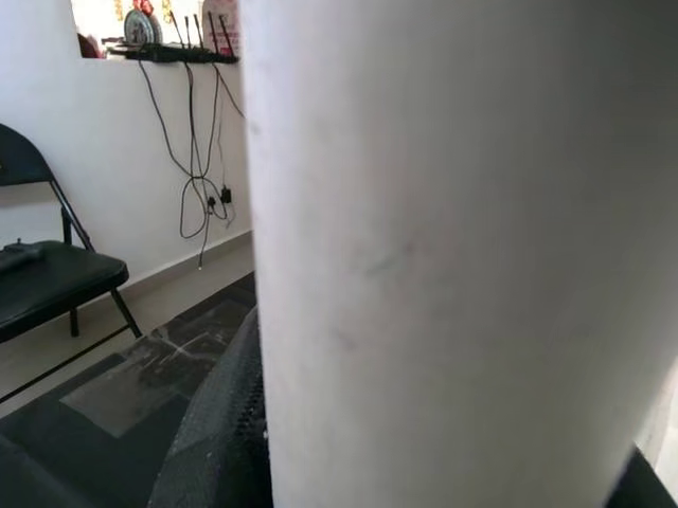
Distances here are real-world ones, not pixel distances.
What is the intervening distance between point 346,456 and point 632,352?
0.144ft

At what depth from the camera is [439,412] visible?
5.7cm

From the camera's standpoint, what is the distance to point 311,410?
0.060 meters

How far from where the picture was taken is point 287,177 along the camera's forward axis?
51 millimetres

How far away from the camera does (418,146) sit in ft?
0.156

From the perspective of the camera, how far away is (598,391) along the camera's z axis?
0.205 feet

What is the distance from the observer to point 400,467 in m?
0.060

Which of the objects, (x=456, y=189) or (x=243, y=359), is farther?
(x=243, y=359)

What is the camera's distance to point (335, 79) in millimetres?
46

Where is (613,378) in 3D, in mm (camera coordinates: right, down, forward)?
(40, 19, 62)

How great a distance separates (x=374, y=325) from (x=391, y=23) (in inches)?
1.34

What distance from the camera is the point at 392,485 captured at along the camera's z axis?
0.061 meters

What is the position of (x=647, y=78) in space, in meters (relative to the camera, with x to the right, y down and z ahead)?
(0.033, -0.018, 0.046)

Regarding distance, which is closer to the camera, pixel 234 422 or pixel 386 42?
pixel 386 42

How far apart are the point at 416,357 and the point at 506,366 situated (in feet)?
0.040

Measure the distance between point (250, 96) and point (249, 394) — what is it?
44mm

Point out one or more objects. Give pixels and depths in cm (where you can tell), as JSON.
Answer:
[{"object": "leg", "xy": [445, 265], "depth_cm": 5.0}, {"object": "black folding chair", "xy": [42, 265]}]
